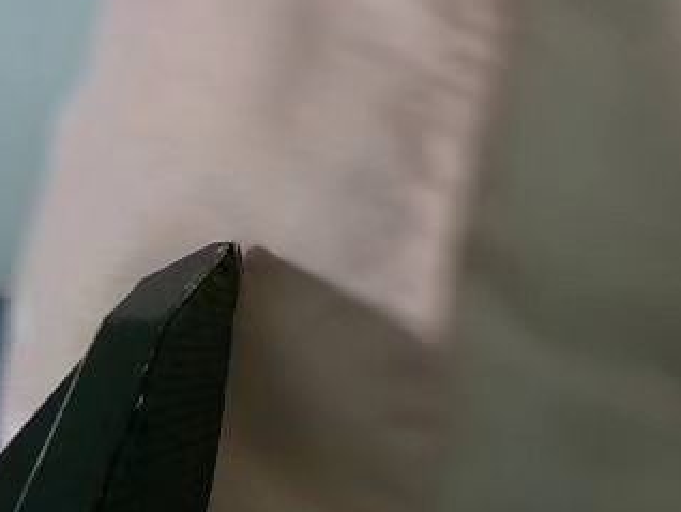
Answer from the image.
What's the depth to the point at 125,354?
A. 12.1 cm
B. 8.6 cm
B. 8.6 cm
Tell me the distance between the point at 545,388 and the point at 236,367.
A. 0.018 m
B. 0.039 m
B. 0.039 m
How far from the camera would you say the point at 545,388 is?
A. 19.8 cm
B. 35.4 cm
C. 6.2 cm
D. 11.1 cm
D. 11.1 cm
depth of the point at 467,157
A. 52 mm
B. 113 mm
B. 113 mm
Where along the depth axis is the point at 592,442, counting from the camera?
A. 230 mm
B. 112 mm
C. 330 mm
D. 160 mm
B. 112 mm
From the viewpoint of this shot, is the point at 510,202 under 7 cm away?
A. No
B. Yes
A. No
